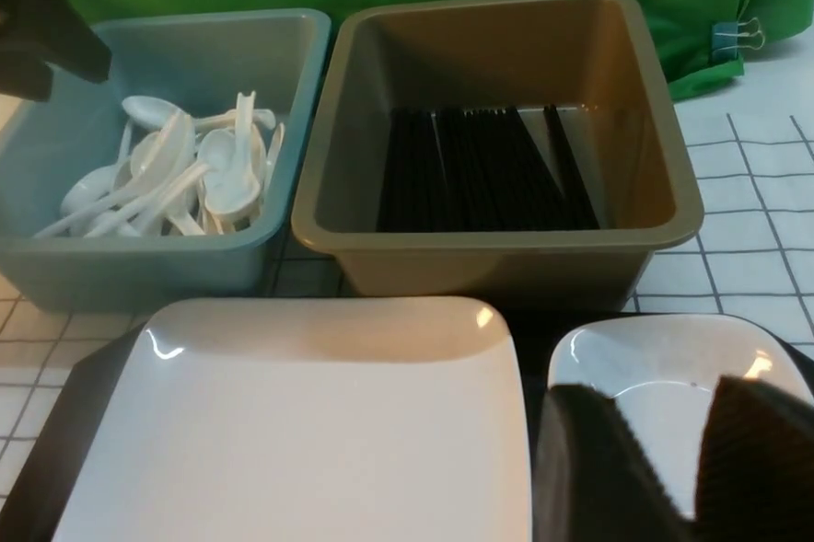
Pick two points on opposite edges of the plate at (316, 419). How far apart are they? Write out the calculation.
Real size ≈ 24.3 cm
Opposite edges: (103, 419), (525, 419)
Apparent size = 525 - 103 = 422 px
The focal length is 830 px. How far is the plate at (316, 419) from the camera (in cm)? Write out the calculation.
Depth = focal length * real size / apparent size = 830 * 24.3 / 422 = 47.8 cm
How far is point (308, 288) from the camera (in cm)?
58.4
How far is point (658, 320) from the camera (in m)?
0.475
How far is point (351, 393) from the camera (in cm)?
49.8
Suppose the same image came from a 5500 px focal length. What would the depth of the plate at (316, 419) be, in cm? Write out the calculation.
Depth = focal length * real size / apparent size = 5500 * 24.3 / 422 = 316.7 cm
